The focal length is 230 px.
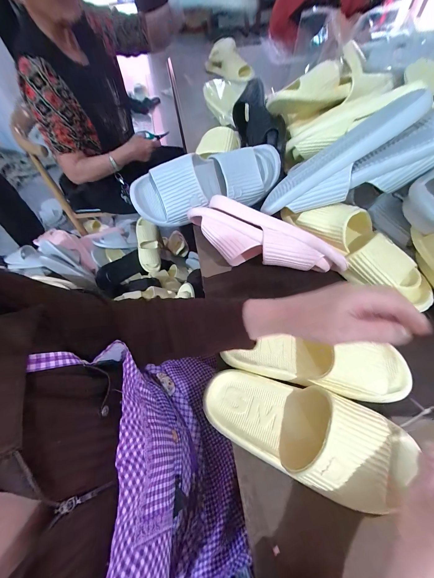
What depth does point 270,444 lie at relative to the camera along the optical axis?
0.965ft

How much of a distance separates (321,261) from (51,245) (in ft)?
3.900

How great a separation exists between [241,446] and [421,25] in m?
1.061

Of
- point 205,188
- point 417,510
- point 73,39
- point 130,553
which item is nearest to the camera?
point 130,553

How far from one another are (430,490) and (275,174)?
20.96 inches

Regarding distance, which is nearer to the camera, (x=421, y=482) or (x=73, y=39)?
(x=421, y=482)

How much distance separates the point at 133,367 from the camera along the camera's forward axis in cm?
24.7

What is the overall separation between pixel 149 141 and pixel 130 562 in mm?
1010

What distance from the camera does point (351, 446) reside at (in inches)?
9.97

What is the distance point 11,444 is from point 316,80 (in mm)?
672

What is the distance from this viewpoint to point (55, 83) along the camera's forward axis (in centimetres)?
66.6

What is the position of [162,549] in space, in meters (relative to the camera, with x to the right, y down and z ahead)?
(-0.048, 0.230, 0.207)

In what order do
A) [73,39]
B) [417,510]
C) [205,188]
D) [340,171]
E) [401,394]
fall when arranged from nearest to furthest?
[417,510]
[401,394]
[340,171]
[205,188]
[73,39]

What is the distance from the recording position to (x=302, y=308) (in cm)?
23.5

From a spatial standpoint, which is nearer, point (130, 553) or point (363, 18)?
point (130, 553)

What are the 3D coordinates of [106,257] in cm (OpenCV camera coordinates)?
(-56.8, -16.2, 120.4)

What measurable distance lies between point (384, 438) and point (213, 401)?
0.203 metres

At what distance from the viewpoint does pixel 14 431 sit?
5.42 inches

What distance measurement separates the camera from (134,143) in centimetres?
82.6

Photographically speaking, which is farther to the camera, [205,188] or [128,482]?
[205,188]

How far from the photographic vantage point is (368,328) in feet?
0.718

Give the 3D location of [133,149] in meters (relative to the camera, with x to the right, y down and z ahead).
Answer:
(-0.307, -0.514, 0.861)

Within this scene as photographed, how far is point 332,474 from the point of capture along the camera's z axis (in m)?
0.245
